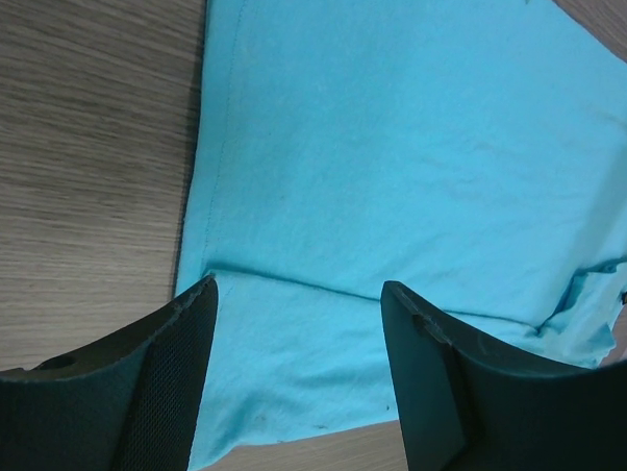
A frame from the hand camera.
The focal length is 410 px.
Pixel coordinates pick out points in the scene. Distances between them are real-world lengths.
**Question:** How far are the spot at pixel (297, 364) and the spot at pixel (586, 441) from each other?
**Answer:** 22.3 centimeters or so.

**Question:** Range to the spot at pixel (45, 38)?
**Answer:** I'd estimate 13.4 centimeters.

**Question:** Between the spot at pixel (586, 441) and the spot at pixel (216, 248), what's closest to the camera?
**Answer:** The spot at pixel (586, 441) is closest.

**Question:** Tell me: the spot at pixel (328, 77) or the spot at pixel (297, 364), which is nearer the camera?
**Answer:** The nearer one is the spot at pixel (328, 77).

**Question:** Say whether the spot at pixel (71, 52) is located less than 5.6 centimeters from the camera that shot this.
**Answer:** no

